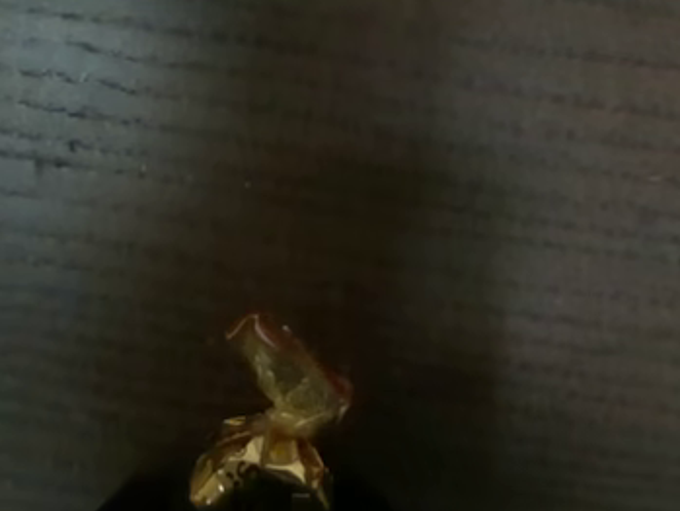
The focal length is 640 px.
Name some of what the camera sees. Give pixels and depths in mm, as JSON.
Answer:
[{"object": "gold candy", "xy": [262, 455], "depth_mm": 78}]

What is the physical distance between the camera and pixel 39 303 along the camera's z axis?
84 mm

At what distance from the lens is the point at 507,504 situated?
0.10 meters

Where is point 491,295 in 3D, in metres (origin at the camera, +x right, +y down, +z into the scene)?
(0.020, 0.005, 0.089)

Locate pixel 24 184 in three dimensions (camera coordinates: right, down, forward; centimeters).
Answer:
(-4.2, -1.0, 8.1)

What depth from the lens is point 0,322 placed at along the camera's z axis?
8.4 centimetres

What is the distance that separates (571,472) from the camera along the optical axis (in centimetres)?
9.6

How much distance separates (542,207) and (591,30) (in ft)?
0.07

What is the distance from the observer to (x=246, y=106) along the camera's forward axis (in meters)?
0.08

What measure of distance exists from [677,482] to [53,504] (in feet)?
0.30

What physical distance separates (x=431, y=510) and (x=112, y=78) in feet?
0.25

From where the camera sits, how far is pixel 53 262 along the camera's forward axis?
0.08m

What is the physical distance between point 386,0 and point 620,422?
66 mm

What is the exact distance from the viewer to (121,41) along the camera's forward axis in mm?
79

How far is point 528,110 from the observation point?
0.08 m
